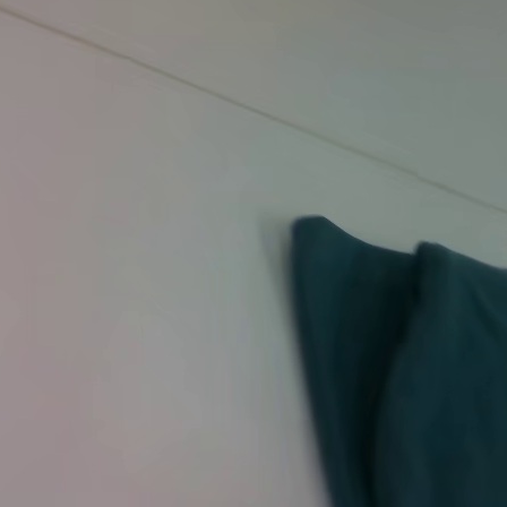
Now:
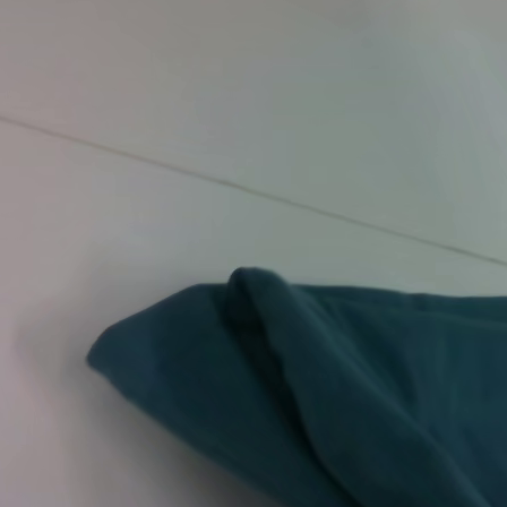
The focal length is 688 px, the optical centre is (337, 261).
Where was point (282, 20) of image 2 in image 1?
[471, 33]
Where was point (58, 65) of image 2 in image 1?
[292, 62]
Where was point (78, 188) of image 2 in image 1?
[317, 172]
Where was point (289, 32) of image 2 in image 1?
[477, 43]
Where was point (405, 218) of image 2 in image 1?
out of view
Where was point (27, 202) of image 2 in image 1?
[279, 179]
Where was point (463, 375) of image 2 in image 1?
out of view
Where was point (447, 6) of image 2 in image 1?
out of view
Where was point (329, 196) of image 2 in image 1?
out of view
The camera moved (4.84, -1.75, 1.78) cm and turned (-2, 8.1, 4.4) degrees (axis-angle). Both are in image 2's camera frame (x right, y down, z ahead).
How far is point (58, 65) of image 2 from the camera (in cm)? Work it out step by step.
Same point in image 1: (292, 62)
Lens distortion: small
With the camera's turn undone = (292, 62) rotated by (2, -8.1, -4.4) degrees = (175, 39)
Shift in x = 175 - 58 = 117 px
Pixels from centre = 175 - 337 = -162 px
Depth = (focal length · move right - pixels from centre · move ahead) / shift = (688 · 4.84 - (-162) · 1.78) / 117 = (3329.92 - (-288.36)) / 117 = 3618.28 / 117 = 30.9 cm
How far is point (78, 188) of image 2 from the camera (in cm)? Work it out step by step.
Same point in image 1: (317, 172)
Lens distortion: small
With the camera's turn undone = (317, 172) rotated by (2, -8.1, -4.4) degrees = (210, 152)
Shift in x = 210 - 78 = 132 px
Pixels from centre = 210 - 337 = -127 px
Depth = (focal length · move right - pixels from centre · move ahead) / shift = (688 · 4.84 - (-127) · 1.78) / 132 = (3329.92 - (-226.06)) / 132 = 3555.98 / 132 = 26.9 cm
